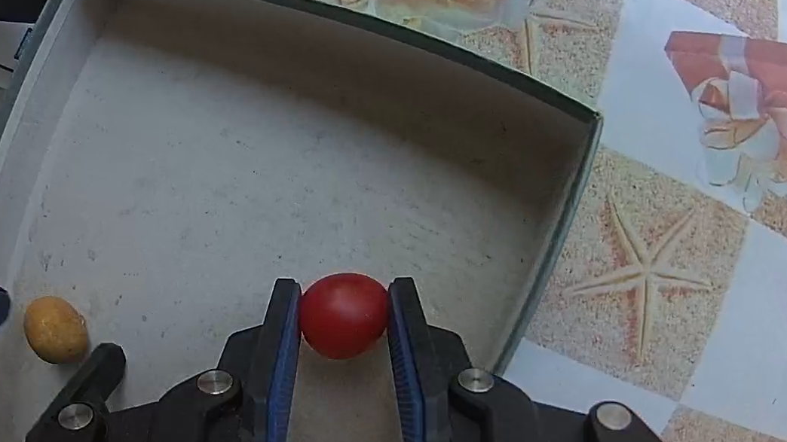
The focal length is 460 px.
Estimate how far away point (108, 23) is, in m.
0.19
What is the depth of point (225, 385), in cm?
7.5
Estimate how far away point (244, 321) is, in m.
0.15
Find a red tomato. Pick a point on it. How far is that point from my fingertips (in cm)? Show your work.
Where the fingertips would meet: pixel (344, 305), depth: about 12.9 cm
Red tomato: pixel (341, 314), depth: about 10.7 cm
Ahead = object depth - fingertip depth = 10.7 - 12.9 = -2.2 cm
Right of the fingertips: about -0.1 cm
Down from the fingertips: about -0.4 cm
Straight-line distance = sqrt(ahead^2 + right^2 + down^2) = sqrt((-2.2)^2 + (-0.1)^2 + (-0.4)^2) = 2.2 cm
